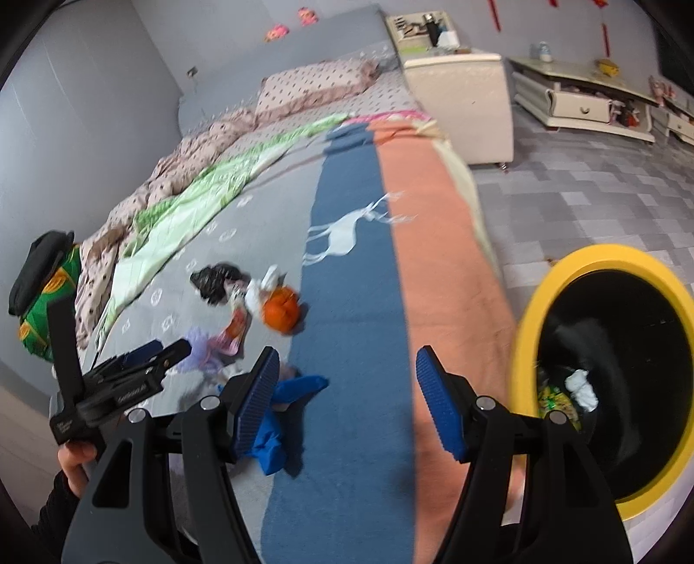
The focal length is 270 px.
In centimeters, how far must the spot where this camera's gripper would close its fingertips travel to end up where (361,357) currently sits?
12.3

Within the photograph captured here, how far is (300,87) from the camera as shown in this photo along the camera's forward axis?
129.8cm

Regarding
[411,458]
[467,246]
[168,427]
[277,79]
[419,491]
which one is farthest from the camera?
[277,79]

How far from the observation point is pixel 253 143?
119.1 cm

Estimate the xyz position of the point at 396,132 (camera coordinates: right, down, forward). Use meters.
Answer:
(0.107, -0.330, 0.519)

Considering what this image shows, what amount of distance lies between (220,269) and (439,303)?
0.329m

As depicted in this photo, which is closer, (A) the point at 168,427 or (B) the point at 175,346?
(A) the point at 168,427

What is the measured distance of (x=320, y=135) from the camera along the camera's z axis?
69.3cm

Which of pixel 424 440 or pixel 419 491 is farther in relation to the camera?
pixel 424 440

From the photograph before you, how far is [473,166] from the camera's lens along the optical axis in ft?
3.944

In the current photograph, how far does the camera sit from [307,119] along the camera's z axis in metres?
1.188

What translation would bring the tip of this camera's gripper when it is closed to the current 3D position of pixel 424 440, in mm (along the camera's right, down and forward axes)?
(60, 90, 51)

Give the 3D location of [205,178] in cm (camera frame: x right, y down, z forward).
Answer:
(-52.5, -37.8, 82.6)

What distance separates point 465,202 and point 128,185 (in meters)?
2.263

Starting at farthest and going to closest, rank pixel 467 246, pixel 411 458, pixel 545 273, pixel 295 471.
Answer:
pixel 545 273
pixel 467 246
pixel 295 471
pixel 411 458

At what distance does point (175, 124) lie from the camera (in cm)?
181.5

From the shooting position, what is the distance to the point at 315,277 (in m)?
0.343

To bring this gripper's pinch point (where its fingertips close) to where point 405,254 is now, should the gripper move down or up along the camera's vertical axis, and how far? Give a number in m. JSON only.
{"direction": "up", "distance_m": 0.069}

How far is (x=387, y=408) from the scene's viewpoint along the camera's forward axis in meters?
0.207

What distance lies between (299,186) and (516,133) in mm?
1638

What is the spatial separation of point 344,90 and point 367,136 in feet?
3.285

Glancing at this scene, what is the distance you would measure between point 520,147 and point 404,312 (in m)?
1.589

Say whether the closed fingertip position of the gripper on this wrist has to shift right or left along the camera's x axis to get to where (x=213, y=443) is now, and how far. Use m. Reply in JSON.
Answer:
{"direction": "left", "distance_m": 0.039}

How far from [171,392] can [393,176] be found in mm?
490

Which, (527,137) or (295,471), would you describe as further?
(527,137)

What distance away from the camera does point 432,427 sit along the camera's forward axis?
0.186m

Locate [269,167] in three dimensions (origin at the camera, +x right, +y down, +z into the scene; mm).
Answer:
(-234, -337, 713)
